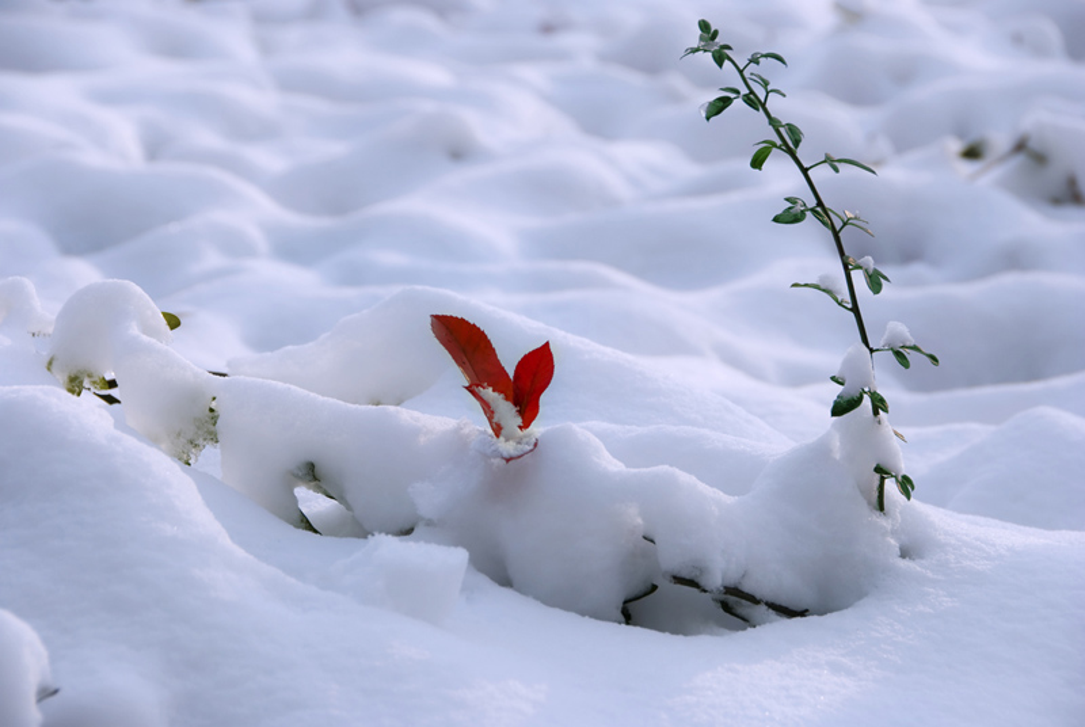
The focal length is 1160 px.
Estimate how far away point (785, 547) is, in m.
0.524
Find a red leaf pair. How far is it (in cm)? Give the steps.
Location: (495, 373)
Edge pixels: (430, 316), (537, 411)
Apparent size = √((537 - 430)² + (411 - 316)²) = 143 px
Real size ≈ 6.6 cm
Distance = focal length · real size / apparent size = 1160 · 6.6 / 143 = 53.5 cm
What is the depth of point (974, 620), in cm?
49.9
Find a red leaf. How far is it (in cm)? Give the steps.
Location: (532, 383)
Edge pixels: (520, 427), (548, 341)
Apparent size = √((548 - 520)² + (427 - 341)²) = 90 px
Real size ≈ 4.2 cm
Distance = focal length · real size / apparent size = 1160 · 4.2 / 90 = 54.1 cm
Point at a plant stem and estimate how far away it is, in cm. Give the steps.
Location: (818, 205)
Edge pixels: (728, 53), (878, 419)
Apparent size = √((878 - 728)² + (419 - 53)²) = 396 px
Real size ≈ 18.0 cm
Distance = focal length · real size / apparent size = 1160 · 18.0 / 396 = 52.7 cm
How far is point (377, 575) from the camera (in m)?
0.468
